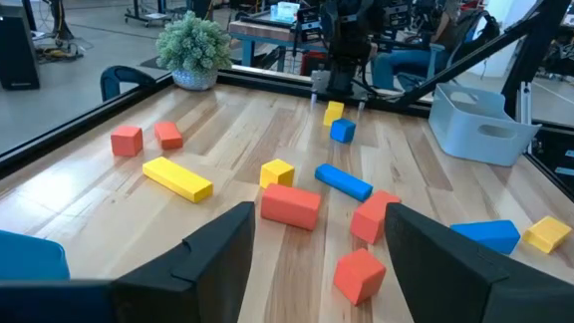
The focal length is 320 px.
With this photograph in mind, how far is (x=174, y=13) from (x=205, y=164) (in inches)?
225.85

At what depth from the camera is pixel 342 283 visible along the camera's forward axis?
0.280 meters

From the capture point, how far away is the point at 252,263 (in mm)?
301

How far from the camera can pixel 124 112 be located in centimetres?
55.7

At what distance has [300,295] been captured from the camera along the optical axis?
27.5 centimetres

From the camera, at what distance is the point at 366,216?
336 mm

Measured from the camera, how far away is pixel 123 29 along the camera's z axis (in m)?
4.992

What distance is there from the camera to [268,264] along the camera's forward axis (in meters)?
0.302

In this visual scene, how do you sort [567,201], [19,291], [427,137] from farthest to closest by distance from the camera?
[427,137]
[567,201]
[19,291]

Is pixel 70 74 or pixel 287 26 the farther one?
pixel 70 74

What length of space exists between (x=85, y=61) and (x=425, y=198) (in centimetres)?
412.4

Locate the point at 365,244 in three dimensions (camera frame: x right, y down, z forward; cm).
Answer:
(8.3, 8.8, 34.0)

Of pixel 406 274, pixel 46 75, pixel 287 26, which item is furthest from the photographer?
pixel 46 75

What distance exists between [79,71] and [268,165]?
3.660m

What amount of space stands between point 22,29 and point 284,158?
115.59 inches

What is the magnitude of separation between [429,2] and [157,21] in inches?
189.07

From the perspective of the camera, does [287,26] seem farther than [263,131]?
Yes

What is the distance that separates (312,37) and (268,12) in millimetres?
1790

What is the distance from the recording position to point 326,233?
1.142 feet

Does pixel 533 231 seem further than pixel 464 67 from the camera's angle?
No

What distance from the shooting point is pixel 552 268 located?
0.337m

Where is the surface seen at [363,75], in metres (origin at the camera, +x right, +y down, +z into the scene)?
(0.176, -0.198, 0.739)

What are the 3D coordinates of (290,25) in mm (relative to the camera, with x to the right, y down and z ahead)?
(21, -765, 1816)
